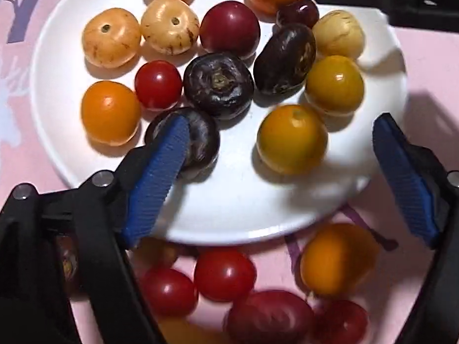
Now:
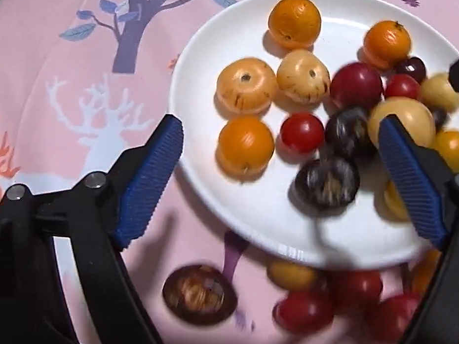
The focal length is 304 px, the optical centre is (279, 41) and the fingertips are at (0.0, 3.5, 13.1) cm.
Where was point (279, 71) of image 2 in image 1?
[142, 20]
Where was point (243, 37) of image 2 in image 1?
out of view
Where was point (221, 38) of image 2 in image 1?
out of view
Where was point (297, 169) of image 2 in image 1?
[148, 125]
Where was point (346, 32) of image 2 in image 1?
out of view
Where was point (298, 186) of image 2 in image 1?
[146, 142]
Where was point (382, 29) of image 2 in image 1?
out of view
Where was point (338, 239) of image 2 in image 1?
[203, 207]
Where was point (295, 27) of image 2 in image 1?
out of view
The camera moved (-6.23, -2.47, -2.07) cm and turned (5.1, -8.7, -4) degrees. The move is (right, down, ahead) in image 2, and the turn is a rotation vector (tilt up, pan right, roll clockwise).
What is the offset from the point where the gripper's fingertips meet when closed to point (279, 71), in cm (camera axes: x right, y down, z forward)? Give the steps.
In image 1: (142, 20)
Lens distortion: too large to triangulate
Depth ≈ 22.4 cm
Right of the camera = (x - centre x) * depth / focal length = (279 - 279) * 22.4 / 304 = 0.0 cm
Down from the camera = (y - centre y) * depth / focal length = (71 - 41) * 22.4 / 304 = 2.2 cm
Offset = (right, down, depth) - fingertips = (0.0, 2.2, 22.4) - (0.0, 3.5, 13.1) = (0.0, -1.3, 9.3) cm
Between the fingers? no
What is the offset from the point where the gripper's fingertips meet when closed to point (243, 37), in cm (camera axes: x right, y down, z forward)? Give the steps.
In image 1: out of view, so can't triangulate
Depth ≈ 27.3 cm
Right of the camera = (x - centre x) * depth / focal length = (243 - 279) * 27.3 / 304 = -3.2 cm
Down from the camera = (y - centre y) * depth / focal length = (37 - 41) * 27.3 / 304 = -0.4 cm
Offset = (right, down, depth) - fingertips = (-3.2, -0.4, 27.3) - (0.0, 3.5, 13.1) = (-3.2, -3.9, 14.2) cm
Between the fingers? no
